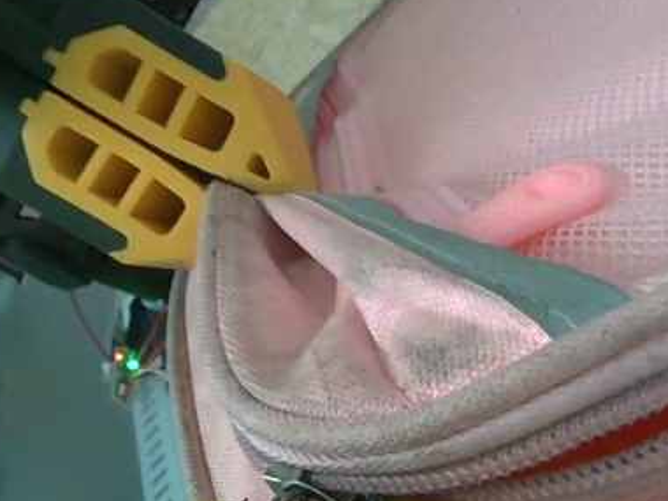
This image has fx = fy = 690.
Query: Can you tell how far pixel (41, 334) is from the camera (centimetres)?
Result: 66.0 cm
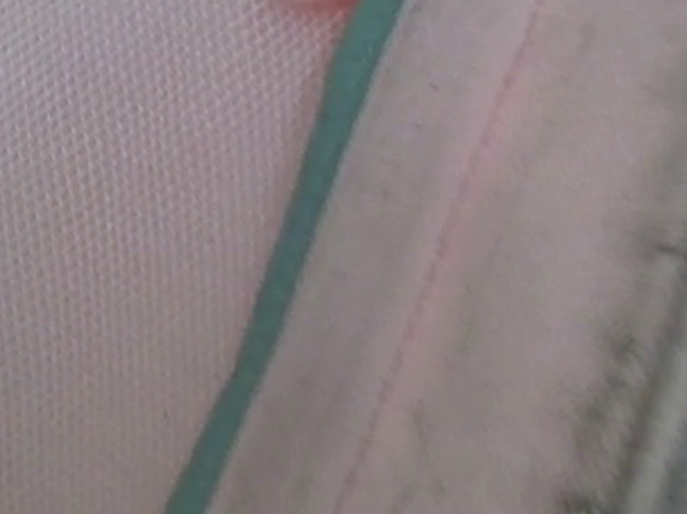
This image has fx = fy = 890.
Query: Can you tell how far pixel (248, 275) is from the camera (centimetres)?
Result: 13.7 cm
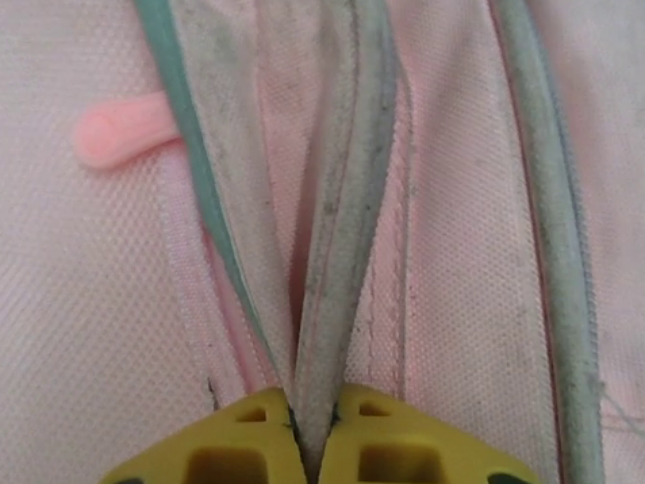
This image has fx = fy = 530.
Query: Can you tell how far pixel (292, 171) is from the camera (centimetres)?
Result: 9.8 cm
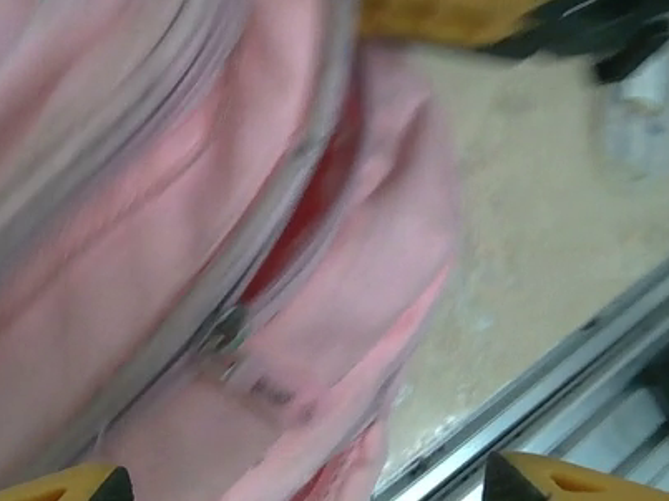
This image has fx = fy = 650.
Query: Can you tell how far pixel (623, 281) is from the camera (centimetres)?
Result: 37.6 cm
